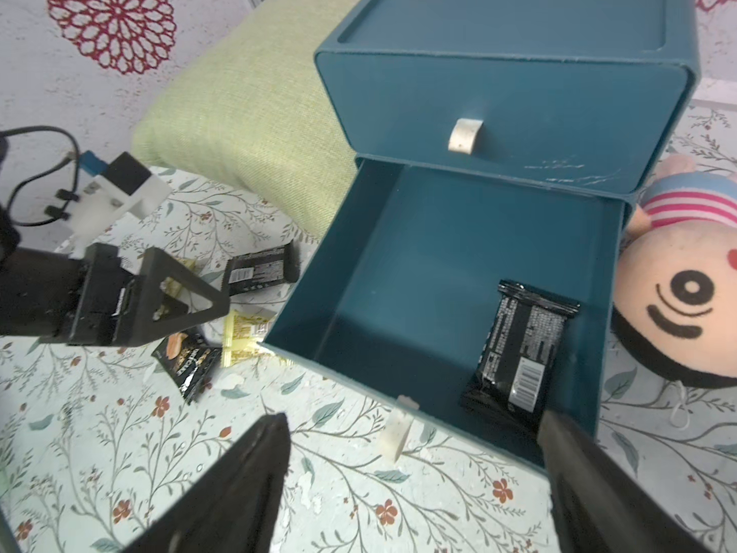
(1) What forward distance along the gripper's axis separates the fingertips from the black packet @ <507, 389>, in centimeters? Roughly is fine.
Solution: 9 centimeters.
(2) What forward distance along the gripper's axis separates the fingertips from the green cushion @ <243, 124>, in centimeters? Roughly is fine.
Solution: 31 centimeters.
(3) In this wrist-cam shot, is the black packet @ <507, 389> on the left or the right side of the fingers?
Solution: Right.
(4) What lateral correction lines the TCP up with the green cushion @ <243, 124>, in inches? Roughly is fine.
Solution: Left 7 inches.
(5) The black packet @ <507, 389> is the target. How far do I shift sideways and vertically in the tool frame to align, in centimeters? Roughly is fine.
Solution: Right 6 centimeters, then down 8 centimeters.
